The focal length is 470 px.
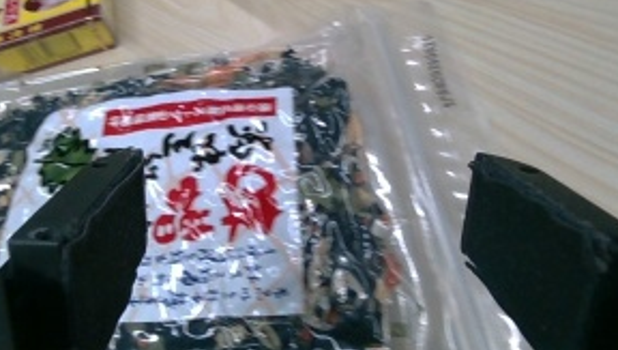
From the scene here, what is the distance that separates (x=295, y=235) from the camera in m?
0.17

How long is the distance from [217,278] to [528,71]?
0.16m

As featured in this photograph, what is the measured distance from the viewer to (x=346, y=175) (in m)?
0.18

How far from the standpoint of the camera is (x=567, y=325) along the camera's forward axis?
75mm

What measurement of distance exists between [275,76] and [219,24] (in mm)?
63

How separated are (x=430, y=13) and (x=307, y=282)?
150 mm

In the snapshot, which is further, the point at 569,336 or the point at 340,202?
the point at 340,202

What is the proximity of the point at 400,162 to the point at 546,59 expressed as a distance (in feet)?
0.28

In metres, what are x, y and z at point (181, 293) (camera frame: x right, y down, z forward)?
(-0.044, 0.041, 0.160)

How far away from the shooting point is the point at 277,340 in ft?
0.50

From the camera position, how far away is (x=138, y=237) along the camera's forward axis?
0.09 m

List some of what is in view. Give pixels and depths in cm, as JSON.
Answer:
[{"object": "bag", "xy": [215, 177], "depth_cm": 17.9}]

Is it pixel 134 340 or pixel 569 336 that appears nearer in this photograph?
pixel 569 336

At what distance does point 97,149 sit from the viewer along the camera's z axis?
0.633ft

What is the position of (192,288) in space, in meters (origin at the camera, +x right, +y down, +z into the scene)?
(-0.040, 0.039, 0.160)

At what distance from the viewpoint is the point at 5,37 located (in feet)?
0.74

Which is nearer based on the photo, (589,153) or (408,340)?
(408,340)

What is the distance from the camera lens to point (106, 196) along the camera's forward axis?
0.247 feet
